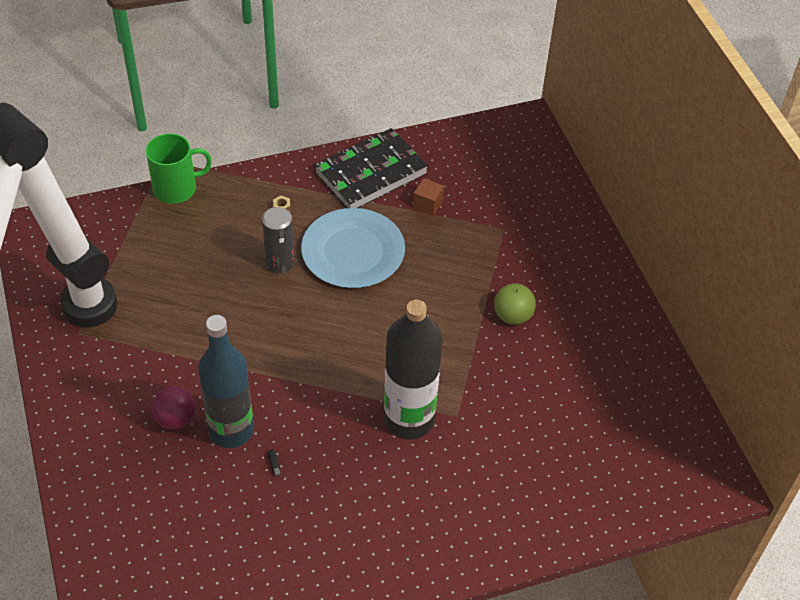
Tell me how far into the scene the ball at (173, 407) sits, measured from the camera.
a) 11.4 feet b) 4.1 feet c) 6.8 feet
c) 6.8 feet
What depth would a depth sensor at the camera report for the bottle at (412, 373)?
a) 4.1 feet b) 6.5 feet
b) 6.5 feet
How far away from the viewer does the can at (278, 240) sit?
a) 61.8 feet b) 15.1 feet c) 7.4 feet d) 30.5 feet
c) 7.4 feet
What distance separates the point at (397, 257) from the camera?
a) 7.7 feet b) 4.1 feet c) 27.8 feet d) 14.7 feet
a) 7.7 feet
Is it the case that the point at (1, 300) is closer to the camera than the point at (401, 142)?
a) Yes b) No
b) No
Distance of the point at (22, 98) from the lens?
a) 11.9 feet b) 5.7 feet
a) 11.9 feet
